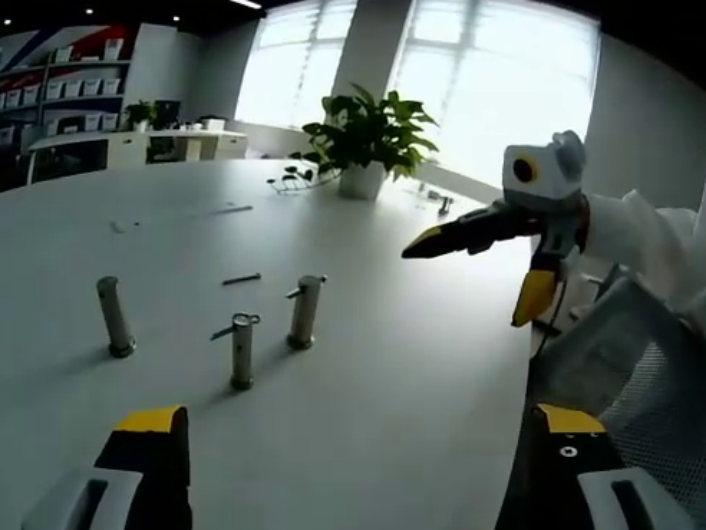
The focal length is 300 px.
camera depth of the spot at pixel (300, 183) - 3.1 ft.
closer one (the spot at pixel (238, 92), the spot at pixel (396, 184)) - The spot at pixel (396, 184).
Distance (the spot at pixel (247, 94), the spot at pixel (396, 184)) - 10.8 ft.
